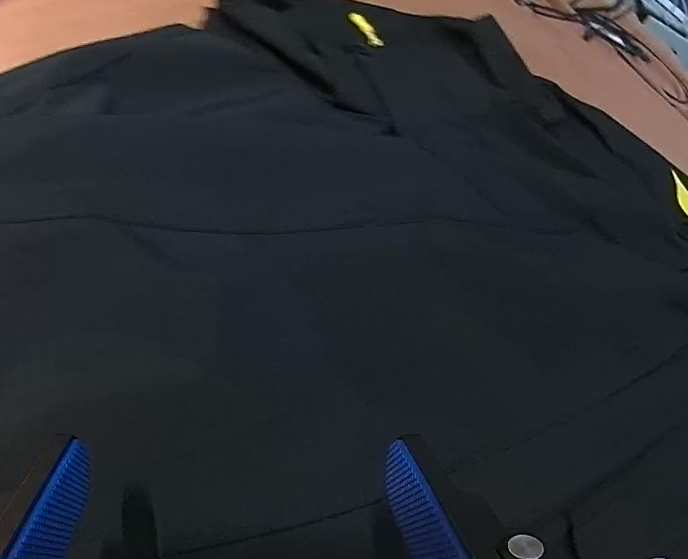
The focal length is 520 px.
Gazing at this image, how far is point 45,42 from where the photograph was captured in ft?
0.857

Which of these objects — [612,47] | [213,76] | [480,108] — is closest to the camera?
[213,76]

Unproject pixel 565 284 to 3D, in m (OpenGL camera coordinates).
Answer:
(0.125, -0.002, -0.269)

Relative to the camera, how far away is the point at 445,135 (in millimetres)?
303

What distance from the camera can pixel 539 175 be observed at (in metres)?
0.315

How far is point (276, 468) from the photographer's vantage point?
0.168 m

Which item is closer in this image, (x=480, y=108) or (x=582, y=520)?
(x=582, y=520)

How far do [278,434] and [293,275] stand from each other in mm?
68

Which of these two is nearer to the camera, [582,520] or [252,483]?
[252,483]

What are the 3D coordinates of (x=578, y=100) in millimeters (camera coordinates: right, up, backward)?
(215, 156, -407)

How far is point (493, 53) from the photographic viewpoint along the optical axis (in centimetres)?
35.8

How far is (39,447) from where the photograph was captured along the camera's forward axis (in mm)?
139

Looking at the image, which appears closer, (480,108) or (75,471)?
(75,471)

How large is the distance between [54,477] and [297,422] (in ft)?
0.341

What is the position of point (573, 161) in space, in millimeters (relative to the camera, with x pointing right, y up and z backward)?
(169, 84, -341)

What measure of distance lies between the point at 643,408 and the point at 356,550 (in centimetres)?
18.1

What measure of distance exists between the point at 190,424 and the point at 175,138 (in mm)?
140

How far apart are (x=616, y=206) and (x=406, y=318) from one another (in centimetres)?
21.9

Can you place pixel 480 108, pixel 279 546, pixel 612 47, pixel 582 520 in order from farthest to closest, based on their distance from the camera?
pixel 612 47 → pixel 480 108 → pixel 582 520 → pixel 279 546

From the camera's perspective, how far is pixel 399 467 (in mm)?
110

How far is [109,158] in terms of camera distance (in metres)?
0.213

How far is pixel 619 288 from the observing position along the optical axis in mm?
286

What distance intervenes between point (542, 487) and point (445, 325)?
8.5cm
